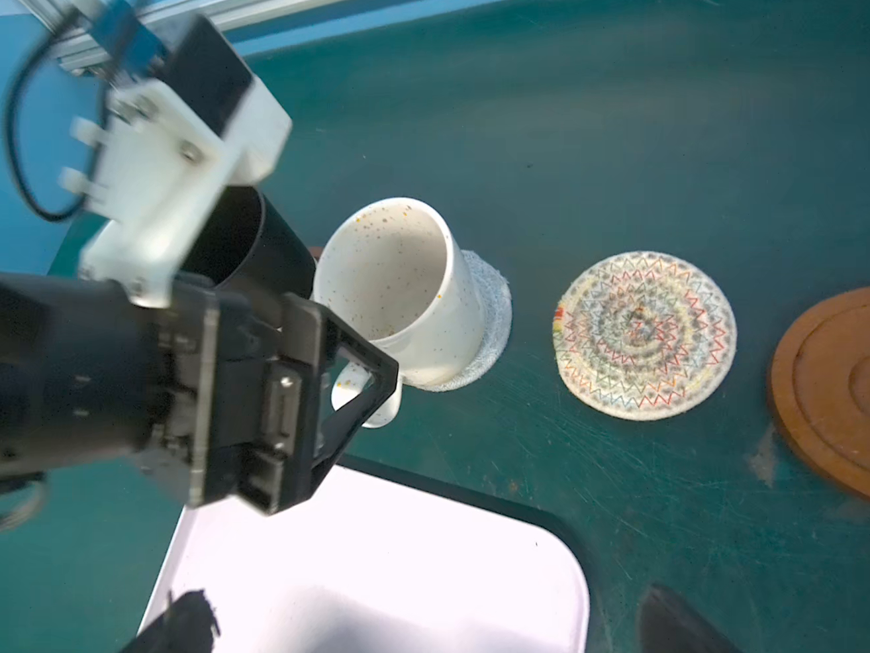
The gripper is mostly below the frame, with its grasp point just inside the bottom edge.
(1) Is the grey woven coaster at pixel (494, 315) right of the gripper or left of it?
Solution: right
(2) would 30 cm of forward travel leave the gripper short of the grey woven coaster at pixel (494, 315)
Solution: no
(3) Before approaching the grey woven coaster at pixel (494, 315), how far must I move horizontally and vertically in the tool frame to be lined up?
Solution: right 6.3 cm, then down 3.2 cm
